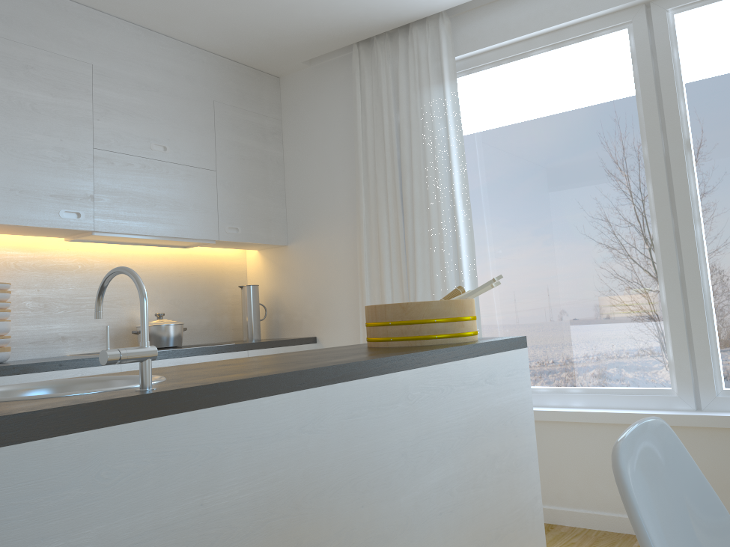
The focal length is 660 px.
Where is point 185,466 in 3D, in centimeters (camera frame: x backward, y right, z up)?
(-110, -29, -32)

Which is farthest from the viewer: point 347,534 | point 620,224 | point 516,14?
point 516,14

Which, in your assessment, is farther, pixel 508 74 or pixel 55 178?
pixel 508 74

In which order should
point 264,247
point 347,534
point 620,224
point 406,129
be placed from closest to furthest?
1. point 347,534
2. point 620,224
3. point 406,129
4. point 264,247

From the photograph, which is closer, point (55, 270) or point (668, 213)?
point (668, 213)

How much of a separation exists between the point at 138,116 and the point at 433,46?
5.49ft

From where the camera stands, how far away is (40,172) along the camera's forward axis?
9.87ft

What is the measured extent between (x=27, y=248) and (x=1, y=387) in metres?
2.20

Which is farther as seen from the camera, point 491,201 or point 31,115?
point 491,201

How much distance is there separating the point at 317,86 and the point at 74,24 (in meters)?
1.53

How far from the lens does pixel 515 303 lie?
139 inches

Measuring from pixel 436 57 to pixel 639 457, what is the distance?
3.24 meters

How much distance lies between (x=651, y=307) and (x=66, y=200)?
280cm

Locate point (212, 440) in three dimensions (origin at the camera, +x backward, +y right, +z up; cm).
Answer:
(-115, -26, -29)

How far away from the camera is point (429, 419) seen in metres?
1.74

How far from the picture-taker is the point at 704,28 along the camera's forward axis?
3.01 m

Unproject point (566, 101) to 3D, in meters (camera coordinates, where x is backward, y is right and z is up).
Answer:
(-3.38, 1.04, 0.89)

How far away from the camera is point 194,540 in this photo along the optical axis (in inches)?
43.6

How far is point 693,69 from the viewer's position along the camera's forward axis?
3034 millimetres

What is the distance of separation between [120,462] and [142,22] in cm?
308

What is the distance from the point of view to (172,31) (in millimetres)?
3624

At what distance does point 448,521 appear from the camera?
1.77m

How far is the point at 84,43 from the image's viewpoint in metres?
3.24
